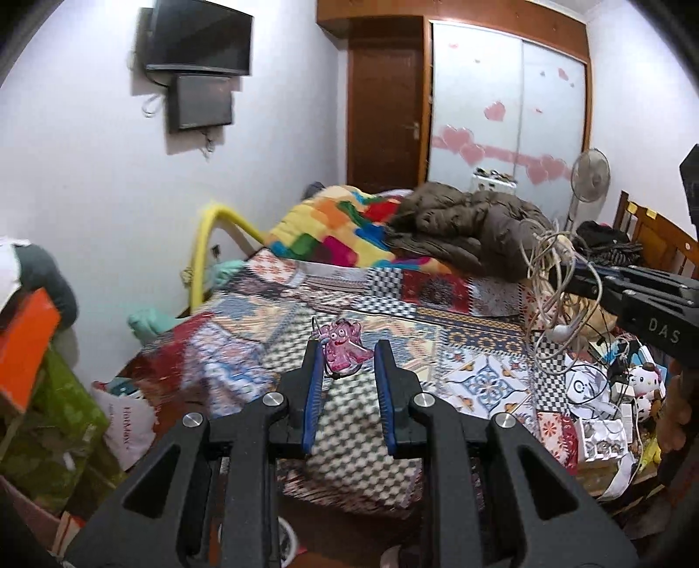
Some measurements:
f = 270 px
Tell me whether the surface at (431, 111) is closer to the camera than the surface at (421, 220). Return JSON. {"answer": false}
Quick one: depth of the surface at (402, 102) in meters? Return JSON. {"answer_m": 2.35}
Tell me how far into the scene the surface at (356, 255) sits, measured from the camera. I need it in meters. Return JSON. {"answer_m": 0.89}
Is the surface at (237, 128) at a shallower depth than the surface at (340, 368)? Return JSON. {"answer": false}
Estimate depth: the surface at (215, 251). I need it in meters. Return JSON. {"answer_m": 1.41}
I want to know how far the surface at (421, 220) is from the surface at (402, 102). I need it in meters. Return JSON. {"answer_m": 2.30}
